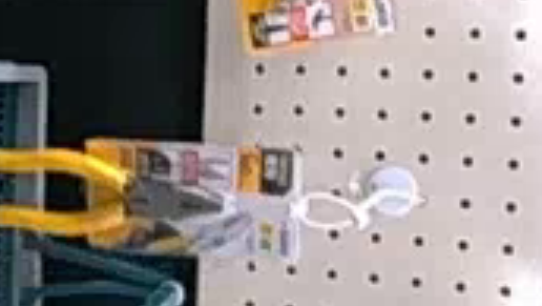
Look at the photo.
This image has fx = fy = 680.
the spot at pixel (190, 291) distance from lens: 21 in
camera-to-spot at pixel (408, 288) distance: 20 in
camera depth of the spot at pixel (537, 219): 19 in
the spot at pixel (282, 162) depth: 16 in
farther item, the spot at pixel (269, 181) vs the spot at pixel (228, 127): the spot at pixel (228, 127)
